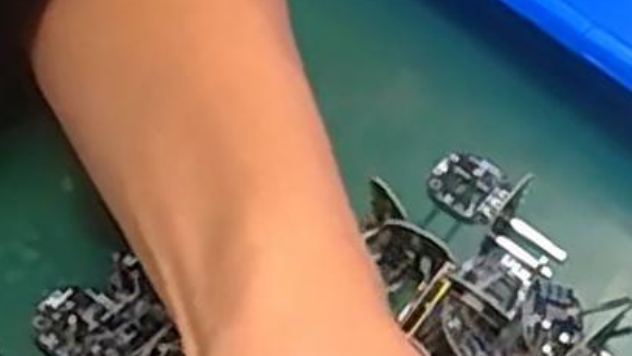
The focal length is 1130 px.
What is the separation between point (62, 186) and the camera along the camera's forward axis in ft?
1.104

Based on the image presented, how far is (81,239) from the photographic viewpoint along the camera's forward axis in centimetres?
32.9

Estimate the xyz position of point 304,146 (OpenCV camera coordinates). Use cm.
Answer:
(-0.2, -0.7, 23.7)

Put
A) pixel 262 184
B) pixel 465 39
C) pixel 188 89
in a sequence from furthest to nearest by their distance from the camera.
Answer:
pixel 465 39 > pixel 188 89 > pixel 262 184

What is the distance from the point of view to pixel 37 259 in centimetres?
32.2

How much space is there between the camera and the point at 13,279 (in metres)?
0.317

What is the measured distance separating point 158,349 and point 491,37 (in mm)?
172

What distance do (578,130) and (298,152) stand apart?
0.506 ft

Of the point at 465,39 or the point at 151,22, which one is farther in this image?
the point at 465,39

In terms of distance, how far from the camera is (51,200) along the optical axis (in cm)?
33.3

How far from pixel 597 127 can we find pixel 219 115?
163 mm

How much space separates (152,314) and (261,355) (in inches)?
4.34

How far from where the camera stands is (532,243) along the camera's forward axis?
32.7cm

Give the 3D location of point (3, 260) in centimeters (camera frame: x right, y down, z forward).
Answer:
(-8.8, 2.3, 32.0)

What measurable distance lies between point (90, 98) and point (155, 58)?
2.5cm

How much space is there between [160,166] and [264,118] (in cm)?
2.6

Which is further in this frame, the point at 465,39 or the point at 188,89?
the point at 465,39

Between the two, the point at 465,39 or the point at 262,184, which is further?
the point at 465,39

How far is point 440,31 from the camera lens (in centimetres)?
38.8

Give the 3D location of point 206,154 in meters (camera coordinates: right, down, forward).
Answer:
(-0.023, -0.005, 0.239)

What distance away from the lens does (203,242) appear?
22.3cm

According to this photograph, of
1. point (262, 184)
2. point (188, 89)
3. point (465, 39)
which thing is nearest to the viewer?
point (262, 184)

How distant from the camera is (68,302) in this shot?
308mm
